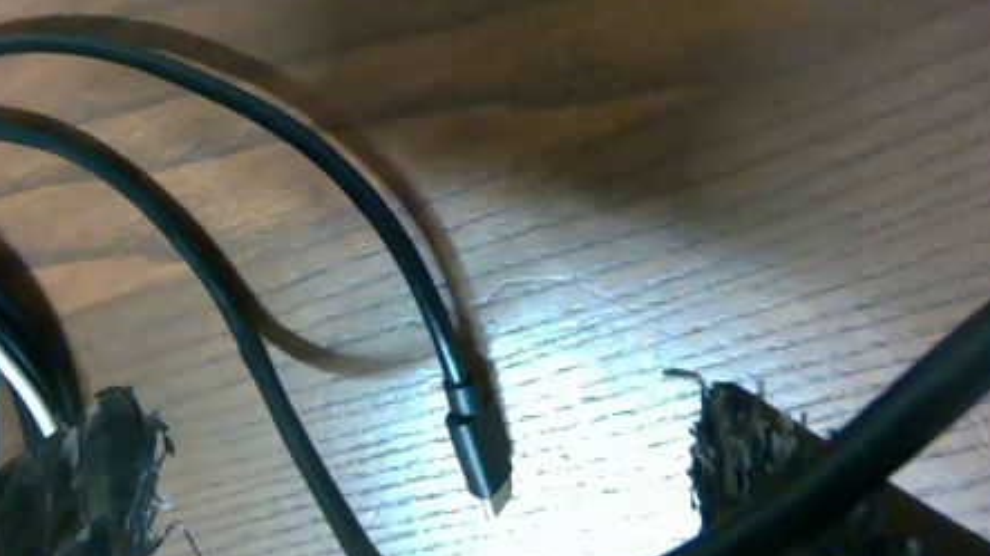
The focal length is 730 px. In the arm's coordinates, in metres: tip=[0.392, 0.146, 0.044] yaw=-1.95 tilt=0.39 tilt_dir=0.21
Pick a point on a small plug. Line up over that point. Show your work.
Small plug: at (472, 420)
Where the gripper would land: (464, 349)
Error right in the picture ≈ 0.001 m
Error up in the picture ≈ -0.014 m
Picture right, in the arm's axes = (cos(yaw), sin(yaw)) = (cos(-1.95), sin(-1.95)) = (-0.370, -0.929)
Picture up, in the arm's axes = (-sin(yaw), cos(yaw)) = (0.929, -0.370)
Move = error right * picture right + error up * picture up = 0.001 * (-0.370, -0.929) + (-0.014) * (0.929, -0.370) = (-0.013, 0.004) m
Target = tip + move = (0.392, 0.146) + (-0.013, 0.004) = (0.379, 0.150) m
Distance to move = sqrt((-0.013)^2 + 0.004^2) = 0.014 m
Lined up before moving (within 0.02 m)? 0.014 < 0.02, so yes
